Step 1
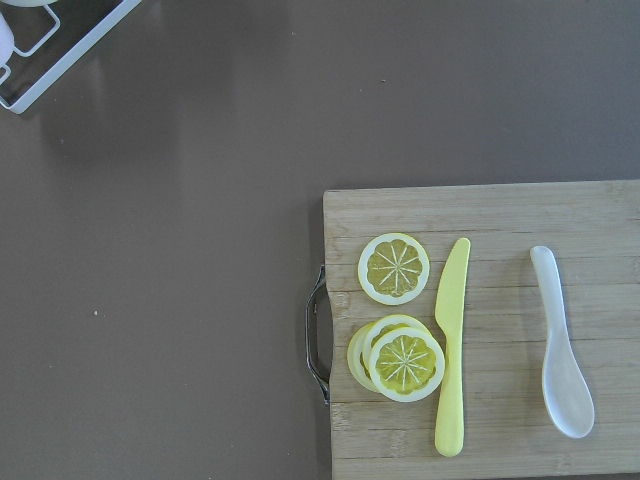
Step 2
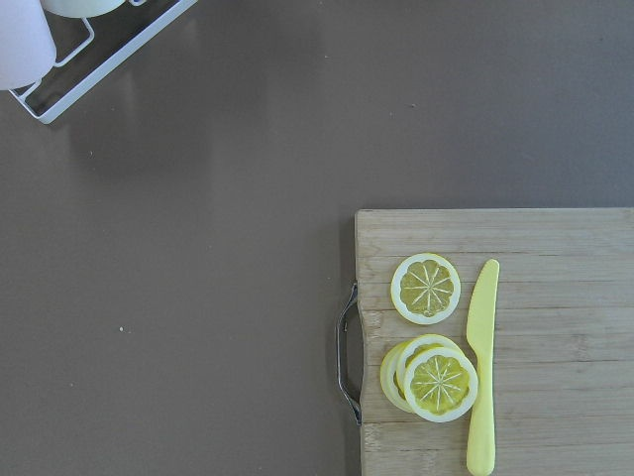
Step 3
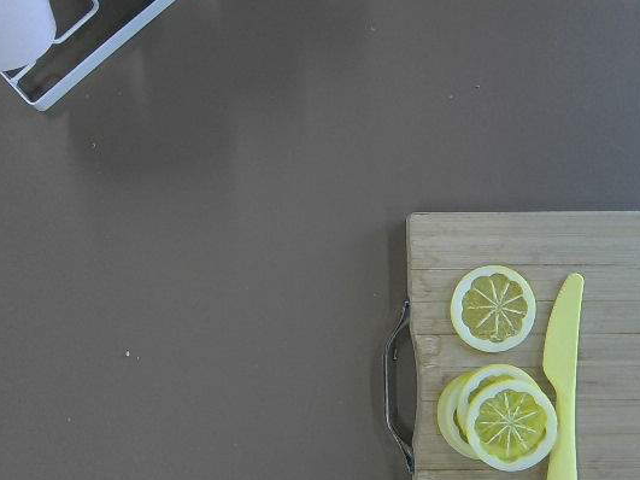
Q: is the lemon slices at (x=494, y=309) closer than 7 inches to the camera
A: no
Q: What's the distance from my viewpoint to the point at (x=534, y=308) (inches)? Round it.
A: 15 inches
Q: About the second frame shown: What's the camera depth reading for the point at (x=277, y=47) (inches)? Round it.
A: 16 inches
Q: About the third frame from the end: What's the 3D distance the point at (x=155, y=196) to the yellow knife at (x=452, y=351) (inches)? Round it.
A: 11 inches
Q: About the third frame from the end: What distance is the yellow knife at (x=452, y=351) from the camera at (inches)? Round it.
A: 15 inches
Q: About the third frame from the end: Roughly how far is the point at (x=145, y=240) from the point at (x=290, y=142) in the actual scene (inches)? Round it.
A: 6 inches
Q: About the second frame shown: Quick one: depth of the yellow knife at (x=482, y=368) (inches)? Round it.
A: 15 inches
